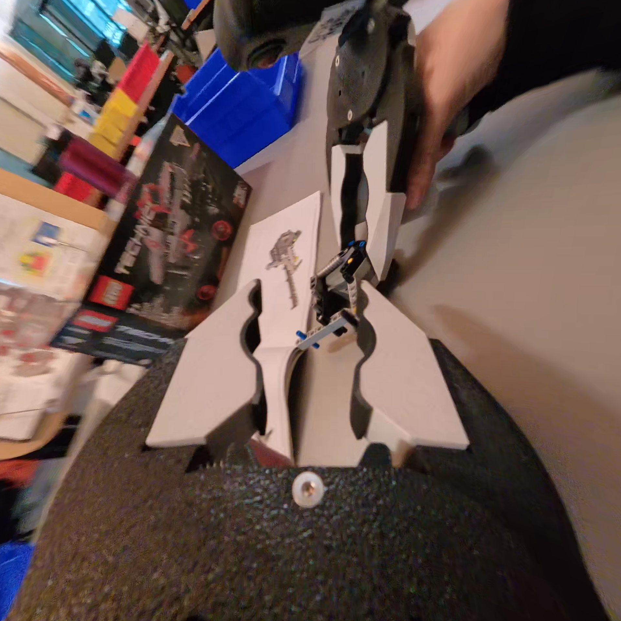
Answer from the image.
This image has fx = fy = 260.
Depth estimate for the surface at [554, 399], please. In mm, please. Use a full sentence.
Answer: The distance from the camera to the surface at [554, 399] is 142 millimeters.
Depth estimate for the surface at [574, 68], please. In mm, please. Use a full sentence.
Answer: The distance from the camera to the surface at [574, 68] is 159 millimeters.
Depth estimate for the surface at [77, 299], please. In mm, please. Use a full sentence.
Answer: The distance from the camera to the surface at [77, 299] is 273 millimeters.
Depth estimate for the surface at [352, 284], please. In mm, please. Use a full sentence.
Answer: The distance from the camera to the surface at [352, 284] is 192 millimeters.
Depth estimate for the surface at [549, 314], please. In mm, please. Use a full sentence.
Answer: The distance from the camera to the surface at [549, 314] is 156 millimeters.
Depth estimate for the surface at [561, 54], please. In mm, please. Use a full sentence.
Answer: The distance from the camera to the surface at [561, 54] is 152 millimeters.
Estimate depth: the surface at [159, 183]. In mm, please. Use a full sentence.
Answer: The estimated depth of the surface at [159, 183] from the camera is 323 millimeters.
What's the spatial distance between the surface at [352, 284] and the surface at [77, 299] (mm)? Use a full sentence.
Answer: The vector from the surface at [352, 284] to the surface at [77, 299] has a length of 285 millimeters.
